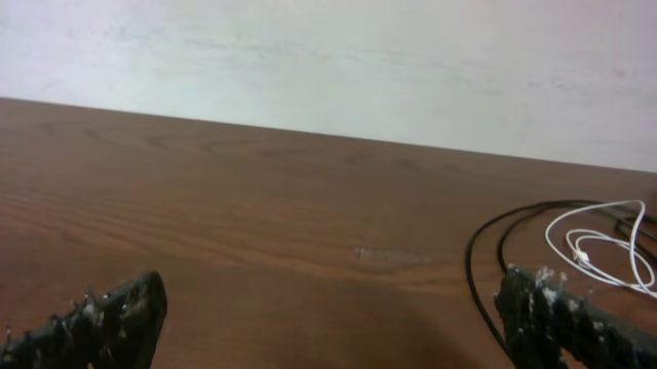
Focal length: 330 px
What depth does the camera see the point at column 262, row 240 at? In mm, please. Close to 363 millimetres.
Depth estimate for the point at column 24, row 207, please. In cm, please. I'd estimate 38.0 centimetres.
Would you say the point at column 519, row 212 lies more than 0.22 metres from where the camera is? Yes
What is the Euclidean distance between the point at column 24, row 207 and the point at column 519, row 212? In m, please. Straight line: 0.614 metres.
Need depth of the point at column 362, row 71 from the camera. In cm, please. 56.3 centimetres.
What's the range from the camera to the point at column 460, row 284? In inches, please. Estimated at 13.0 inches.
